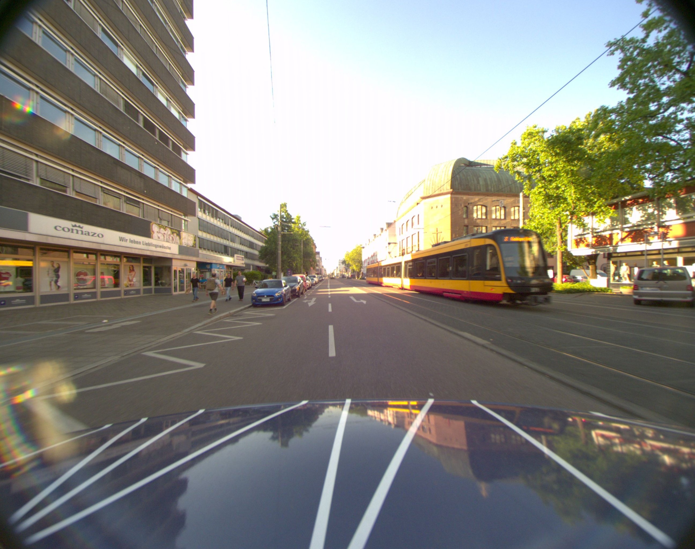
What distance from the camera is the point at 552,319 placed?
8.45 meters

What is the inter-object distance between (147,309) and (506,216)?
51839 mm

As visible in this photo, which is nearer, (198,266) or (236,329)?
(236,329)

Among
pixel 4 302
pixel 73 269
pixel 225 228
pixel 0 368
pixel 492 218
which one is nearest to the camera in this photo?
pixel 0 368

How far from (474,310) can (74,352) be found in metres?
12.8

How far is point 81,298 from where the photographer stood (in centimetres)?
1280

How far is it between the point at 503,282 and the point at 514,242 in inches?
61.3

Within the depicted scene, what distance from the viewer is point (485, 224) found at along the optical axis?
43.6m

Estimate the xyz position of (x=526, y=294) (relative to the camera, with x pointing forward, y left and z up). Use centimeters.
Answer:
(864, -628, -62)

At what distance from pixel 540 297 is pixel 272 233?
130 feet

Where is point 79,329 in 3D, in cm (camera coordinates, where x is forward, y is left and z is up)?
(774, 855, -164)

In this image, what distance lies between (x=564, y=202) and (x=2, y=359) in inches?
1283

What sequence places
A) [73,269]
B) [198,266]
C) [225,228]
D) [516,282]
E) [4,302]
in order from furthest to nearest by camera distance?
[225,228], [198,266], [73,269], [4,302], [516,282]

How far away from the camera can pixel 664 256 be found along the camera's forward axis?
20500 mm

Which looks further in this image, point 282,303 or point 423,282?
point 423,282

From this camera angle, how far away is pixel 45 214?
10607mm

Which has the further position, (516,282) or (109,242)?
(109,242)

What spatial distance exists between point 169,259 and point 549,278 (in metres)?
22.5

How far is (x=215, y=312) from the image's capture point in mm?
10474

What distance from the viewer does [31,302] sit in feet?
35.0

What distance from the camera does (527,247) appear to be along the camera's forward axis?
424 inches

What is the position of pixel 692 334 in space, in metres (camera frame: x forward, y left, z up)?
(6.26, -8.81, -1.48)

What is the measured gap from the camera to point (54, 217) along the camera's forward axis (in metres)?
10.9
